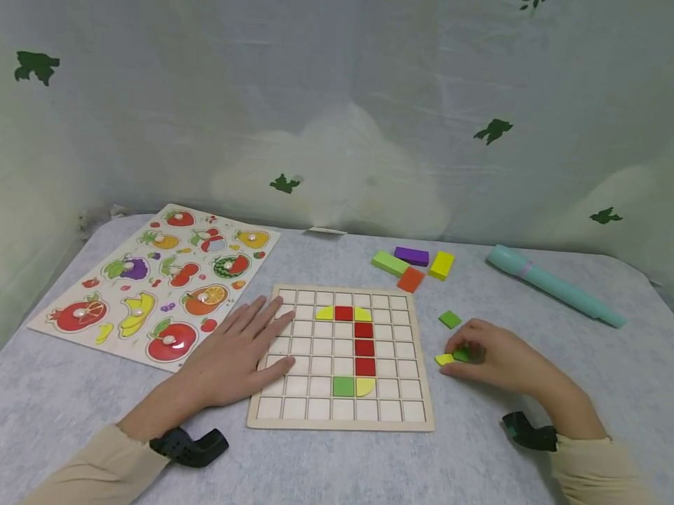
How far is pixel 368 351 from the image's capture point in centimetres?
46.2

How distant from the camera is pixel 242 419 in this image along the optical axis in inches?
15.51

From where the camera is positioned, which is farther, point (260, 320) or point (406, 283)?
point (406, 283)

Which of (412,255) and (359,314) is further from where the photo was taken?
(412,255)

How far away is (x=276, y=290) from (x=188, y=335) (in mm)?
137

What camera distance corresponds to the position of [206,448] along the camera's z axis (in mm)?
345

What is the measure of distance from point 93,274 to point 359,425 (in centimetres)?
44.9

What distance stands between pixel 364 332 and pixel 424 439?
16.1 centimetres

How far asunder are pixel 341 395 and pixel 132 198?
539mm

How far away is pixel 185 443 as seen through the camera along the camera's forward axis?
340 millimetres

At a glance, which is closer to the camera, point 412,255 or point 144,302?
point 144,302

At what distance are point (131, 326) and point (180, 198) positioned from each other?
29.3 centimetres

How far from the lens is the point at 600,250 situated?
69.1 centimetres

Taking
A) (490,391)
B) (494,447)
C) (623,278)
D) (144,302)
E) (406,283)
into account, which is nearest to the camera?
(494,447)

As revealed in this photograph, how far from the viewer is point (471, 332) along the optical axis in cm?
44.1

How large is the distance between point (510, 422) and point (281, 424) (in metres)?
0.27

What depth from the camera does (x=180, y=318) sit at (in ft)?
1.55

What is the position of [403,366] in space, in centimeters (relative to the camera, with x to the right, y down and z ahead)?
(9.0, 17.2, 45.4)

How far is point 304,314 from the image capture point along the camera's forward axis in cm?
49.8

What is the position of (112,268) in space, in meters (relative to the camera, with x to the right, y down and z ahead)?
(-0.340, 0.027, 0.524)

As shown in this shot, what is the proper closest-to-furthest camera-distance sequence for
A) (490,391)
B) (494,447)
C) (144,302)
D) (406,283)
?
1. (494,447)
2. (490,391)
3. (144,302)
4. (406,283)

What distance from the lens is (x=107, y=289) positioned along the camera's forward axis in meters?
0.50

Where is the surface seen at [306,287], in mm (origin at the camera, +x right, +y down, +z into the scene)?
(-48, 62, 533)
